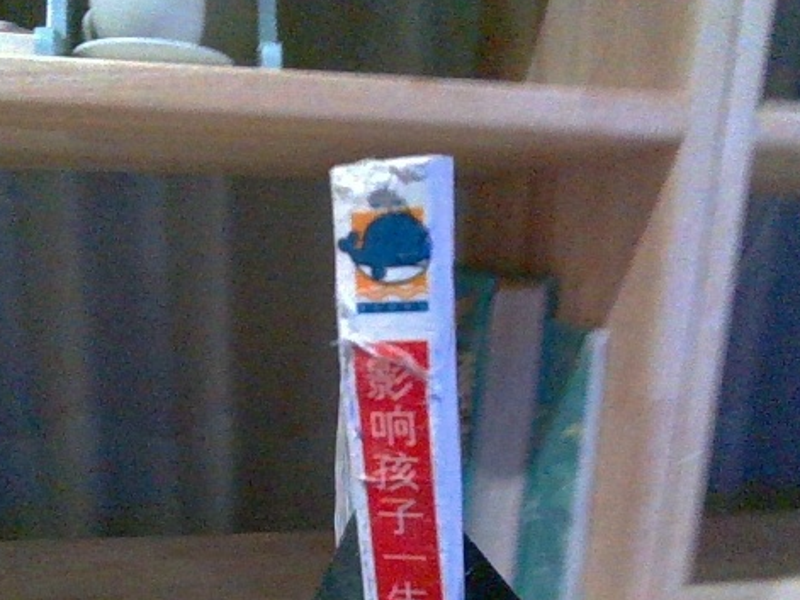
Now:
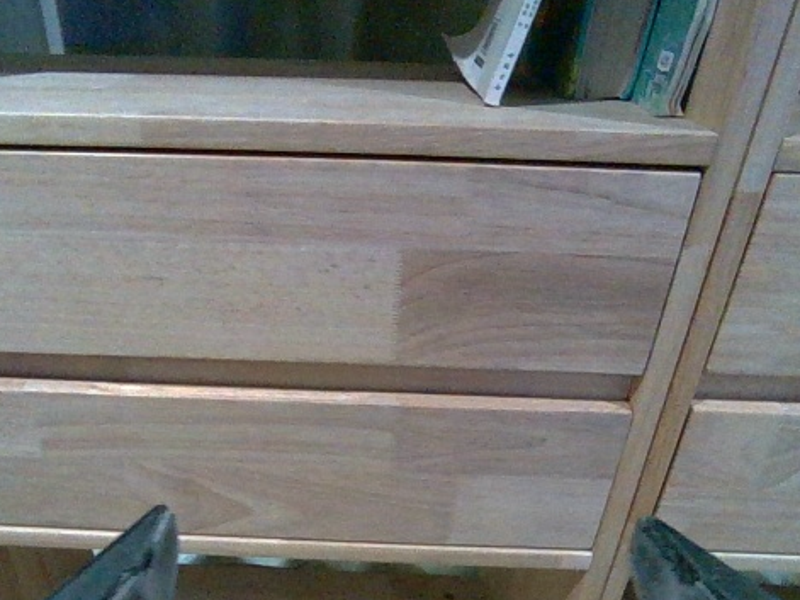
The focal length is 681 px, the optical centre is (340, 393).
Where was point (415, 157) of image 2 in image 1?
out of view
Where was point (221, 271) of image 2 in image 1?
out of view
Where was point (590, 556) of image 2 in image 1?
out of view
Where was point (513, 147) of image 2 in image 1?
out of view
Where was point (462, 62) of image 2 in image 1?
out of view
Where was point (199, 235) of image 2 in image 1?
out of view
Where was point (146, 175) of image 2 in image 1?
out of view
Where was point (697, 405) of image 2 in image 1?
out of view
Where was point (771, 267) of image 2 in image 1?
out of view
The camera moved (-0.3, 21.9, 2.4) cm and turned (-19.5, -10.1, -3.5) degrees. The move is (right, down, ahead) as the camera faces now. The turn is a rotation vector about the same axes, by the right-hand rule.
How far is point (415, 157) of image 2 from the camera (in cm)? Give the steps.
In image 1: out of view, so can't triangulate
Depth by eye: about 37.6 cm
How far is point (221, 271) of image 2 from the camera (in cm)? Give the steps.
In image 1: out of view, so can't triangulate
Depth by eye: about 41.2 cm
